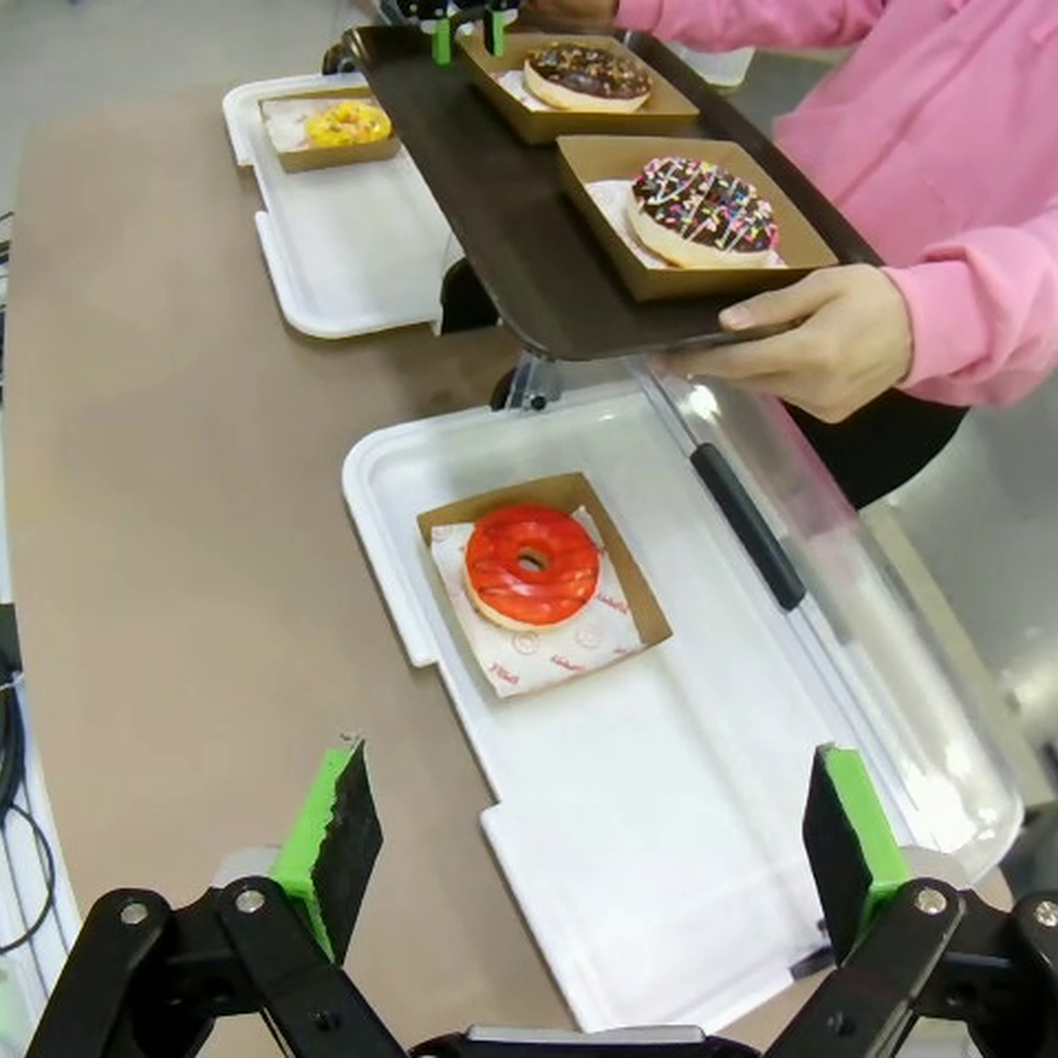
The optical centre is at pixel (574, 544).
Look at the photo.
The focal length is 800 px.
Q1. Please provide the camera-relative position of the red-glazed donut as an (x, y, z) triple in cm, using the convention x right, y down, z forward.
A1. -2.8, 1.0, 53.1

